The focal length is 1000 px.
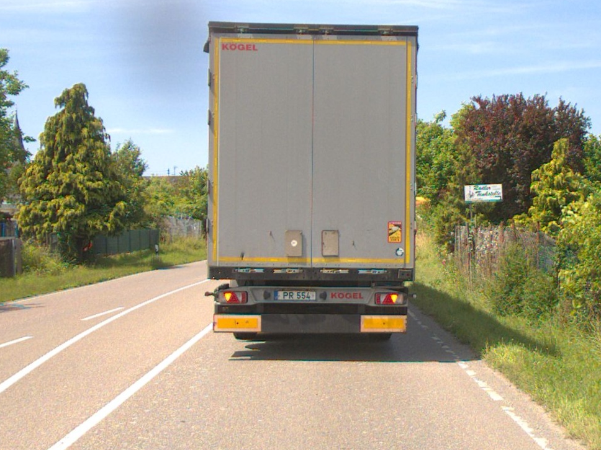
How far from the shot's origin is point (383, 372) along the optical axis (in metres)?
11.4

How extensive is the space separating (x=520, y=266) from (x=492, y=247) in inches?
164

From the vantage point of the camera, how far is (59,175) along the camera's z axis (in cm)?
4310

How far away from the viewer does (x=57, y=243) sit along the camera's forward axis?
41260 millimetres

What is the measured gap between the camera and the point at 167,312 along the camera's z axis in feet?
65.8

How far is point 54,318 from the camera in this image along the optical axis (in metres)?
19.1

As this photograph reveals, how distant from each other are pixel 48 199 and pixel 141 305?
22594 mm

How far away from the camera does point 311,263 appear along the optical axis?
1207cm

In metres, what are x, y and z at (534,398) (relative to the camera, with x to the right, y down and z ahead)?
(2.22, 1.58, 9.40)

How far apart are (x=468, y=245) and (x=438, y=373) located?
16.0 meters

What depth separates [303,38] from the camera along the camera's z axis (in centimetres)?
1212

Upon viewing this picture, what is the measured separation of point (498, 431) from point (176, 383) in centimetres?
385

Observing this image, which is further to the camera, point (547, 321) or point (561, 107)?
point (561, 107)

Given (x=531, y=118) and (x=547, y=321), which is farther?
(x=531, y=118)

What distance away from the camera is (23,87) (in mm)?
61360

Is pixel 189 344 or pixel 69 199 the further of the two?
pixel 69 199

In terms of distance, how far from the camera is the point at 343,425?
26.9 ft

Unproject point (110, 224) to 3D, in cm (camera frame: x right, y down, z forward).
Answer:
(-802, -1, 4280)

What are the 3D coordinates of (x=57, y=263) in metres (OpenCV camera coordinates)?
(-9.30, 1.42, 38.96)

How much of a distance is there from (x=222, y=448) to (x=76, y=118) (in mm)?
38034

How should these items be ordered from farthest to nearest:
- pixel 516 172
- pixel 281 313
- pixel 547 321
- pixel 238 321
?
pixel 516 172
pixel 547 321
pixel 281 313
pixel 238 321

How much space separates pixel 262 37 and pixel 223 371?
3.83 metres

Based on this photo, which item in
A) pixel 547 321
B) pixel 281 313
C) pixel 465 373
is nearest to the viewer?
pixel 465 373
